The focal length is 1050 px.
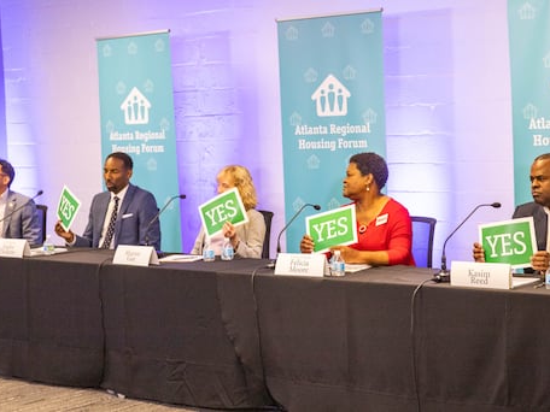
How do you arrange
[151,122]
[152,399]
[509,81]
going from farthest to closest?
1. [151,122]
2. [509,81]
3. [152,399]

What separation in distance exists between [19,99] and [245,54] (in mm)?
2111

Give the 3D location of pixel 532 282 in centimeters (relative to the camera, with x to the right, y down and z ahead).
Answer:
(87, 26, 351)

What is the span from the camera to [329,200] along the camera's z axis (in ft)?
19.2

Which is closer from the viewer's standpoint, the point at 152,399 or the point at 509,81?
the point at 152,399

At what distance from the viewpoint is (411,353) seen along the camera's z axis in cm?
360

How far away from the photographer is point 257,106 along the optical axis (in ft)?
21.4

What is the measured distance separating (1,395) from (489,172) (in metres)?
2.73

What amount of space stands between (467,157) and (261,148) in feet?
4.63

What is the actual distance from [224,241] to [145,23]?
2.74 m

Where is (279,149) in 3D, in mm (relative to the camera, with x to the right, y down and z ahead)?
(26, -344, 6430)

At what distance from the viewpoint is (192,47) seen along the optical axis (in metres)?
6.81

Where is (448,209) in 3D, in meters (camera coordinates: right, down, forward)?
(0.96, 0.02, 5.78)

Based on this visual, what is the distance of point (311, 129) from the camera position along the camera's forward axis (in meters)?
5.87

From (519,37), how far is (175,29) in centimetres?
263

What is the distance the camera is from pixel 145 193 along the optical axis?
5.54m

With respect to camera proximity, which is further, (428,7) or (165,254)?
(428,7)

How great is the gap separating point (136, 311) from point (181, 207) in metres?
2.47

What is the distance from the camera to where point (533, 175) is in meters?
3.99

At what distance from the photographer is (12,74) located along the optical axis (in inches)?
307

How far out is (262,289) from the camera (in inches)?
159

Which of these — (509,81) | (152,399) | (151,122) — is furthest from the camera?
(151,122)

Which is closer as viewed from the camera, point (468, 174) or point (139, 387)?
point (139, 387)
